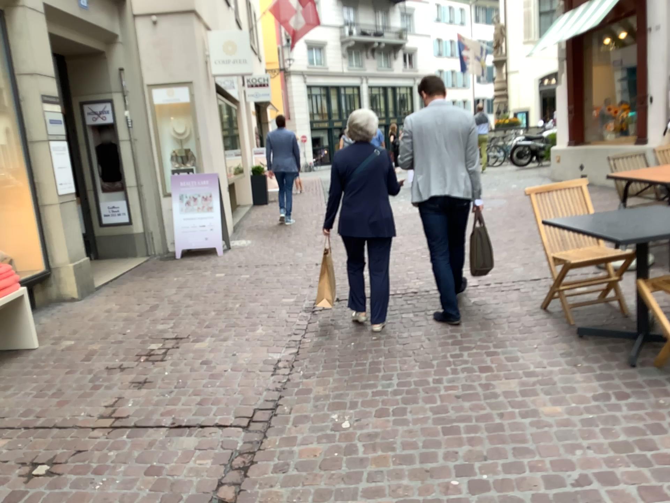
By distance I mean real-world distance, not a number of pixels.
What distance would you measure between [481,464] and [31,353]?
134 inches

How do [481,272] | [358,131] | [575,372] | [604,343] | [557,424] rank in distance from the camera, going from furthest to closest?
1. [481,272]
2. [358,131]
3. [604,343]
4. [575,372]
5. [557,424]

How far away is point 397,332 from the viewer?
13.1 ft

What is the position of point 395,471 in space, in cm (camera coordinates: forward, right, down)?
(242, 29, 96)

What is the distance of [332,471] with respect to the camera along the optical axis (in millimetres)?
2482

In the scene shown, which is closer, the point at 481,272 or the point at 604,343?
the point at 604,343

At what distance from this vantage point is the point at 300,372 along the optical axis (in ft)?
11.7

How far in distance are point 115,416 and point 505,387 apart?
219 cm

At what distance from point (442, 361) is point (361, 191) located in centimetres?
127

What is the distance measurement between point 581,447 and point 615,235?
107cm

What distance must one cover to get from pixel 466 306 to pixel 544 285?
75cm

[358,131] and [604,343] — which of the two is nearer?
[604,343]

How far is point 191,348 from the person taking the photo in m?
4.11

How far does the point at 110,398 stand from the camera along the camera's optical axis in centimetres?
339

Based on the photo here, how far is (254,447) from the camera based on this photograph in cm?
275

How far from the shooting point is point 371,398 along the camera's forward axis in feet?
10.1

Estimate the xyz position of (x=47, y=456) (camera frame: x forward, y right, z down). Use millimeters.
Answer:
(2814, -1434, 1036)

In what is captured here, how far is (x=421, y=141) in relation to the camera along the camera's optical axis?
12.7 ft

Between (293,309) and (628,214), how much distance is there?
276 centimetres

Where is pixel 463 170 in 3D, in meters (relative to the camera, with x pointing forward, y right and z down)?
(3.85, 0.93, -0.57)

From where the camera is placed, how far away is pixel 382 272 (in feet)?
13.3

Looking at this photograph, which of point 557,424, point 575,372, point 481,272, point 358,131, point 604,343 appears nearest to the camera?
point 557,424

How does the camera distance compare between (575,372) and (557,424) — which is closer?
(557,424)
